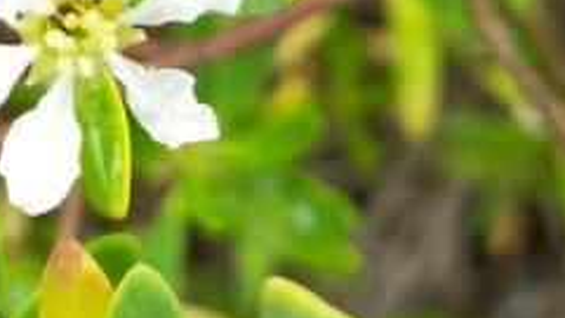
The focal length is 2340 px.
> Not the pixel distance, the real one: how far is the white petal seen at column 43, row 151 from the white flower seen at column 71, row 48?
1.1 cm
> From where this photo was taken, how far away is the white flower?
22.4 cm
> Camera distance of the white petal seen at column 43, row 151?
21.7 cm
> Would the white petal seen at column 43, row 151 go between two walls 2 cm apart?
yes
